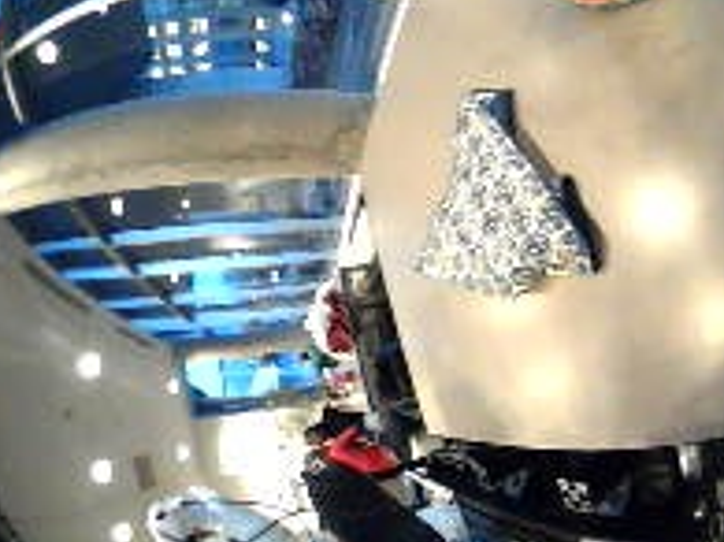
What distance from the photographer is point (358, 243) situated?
8.218 ft

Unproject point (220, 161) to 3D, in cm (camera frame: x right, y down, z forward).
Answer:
(-85.8, -61.7, 155.5)

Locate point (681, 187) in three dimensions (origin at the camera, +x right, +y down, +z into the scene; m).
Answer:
(0.237, -0.059, 0.120)

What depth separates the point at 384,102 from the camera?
0.762 metres

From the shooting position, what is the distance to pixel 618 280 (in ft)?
0.627

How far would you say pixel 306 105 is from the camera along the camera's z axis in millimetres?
1535

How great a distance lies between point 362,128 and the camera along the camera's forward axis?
162.9 centimetres

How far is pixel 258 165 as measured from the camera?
163.9 cm

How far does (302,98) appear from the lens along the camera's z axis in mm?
1541

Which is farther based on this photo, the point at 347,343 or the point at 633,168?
the point at 347,343

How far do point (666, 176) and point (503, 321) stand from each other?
280mm

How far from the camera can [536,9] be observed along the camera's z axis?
20.7 centimetres

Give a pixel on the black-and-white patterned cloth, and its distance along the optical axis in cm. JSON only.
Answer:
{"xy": [503, 198], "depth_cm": 29.1}

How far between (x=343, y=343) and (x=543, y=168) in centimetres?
168.1

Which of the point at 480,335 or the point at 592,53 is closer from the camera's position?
the point at 592,53

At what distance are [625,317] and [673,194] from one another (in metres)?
0.119

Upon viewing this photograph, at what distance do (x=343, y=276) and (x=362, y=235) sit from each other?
25.97 inches

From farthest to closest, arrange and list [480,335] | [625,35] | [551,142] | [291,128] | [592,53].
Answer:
1. [291,128]
2. [480,335]
3. [551,142]
4. [592,53]
5. [625,35]
